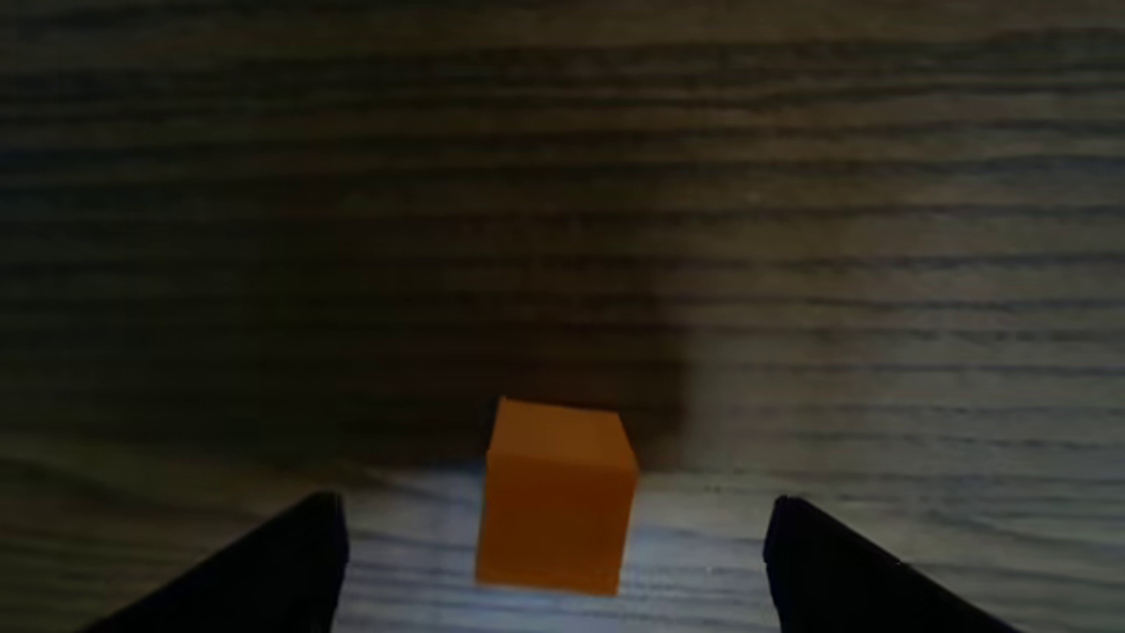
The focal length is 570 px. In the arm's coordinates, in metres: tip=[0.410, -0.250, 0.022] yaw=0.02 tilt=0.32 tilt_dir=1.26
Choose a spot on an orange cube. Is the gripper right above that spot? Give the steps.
Orange cube: pixel (554, 498)
Going straight down, the gripper lands at: (550, 516)
Gap right in the image ≈ 0.001 m
Gap up in the image ≈ 0.003 m
Image right, in the arm's axes = (cos(yaw), sin(yaw)) = (cos(0.02), sin(0.02)) = (1.000, 0.020)
Image up, in the arm's axes = (-sin(yaw), cos(yaw)) = (-0.020, 1.000)
Move = gap right × image right + gap up × image up = 0.001 × (1.000, 0.020) + 0.003 × (-0.020, 1.000) = (0.001, 0.003) m
New position = tip + move = (0.410, -0.250) + (0.001, 0.003) = (0.411, -0.247) m
Length of the move = √(0.001² + 0.003²) = 0.003 m
Lined up (within 0.02 m)? 0.003 < 0.02, so yes
